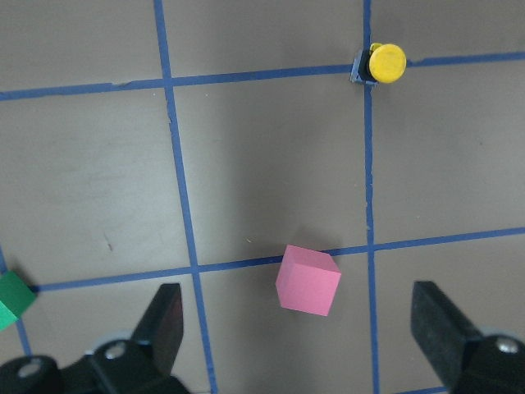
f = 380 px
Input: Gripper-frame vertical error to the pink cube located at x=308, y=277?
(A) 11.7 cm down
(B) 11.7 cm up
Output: A
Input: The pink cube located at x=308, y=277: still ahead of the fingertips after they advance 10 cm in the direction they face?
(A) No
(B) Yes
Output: B
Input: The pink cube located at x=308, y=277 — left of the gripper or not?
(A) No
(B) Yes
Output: A
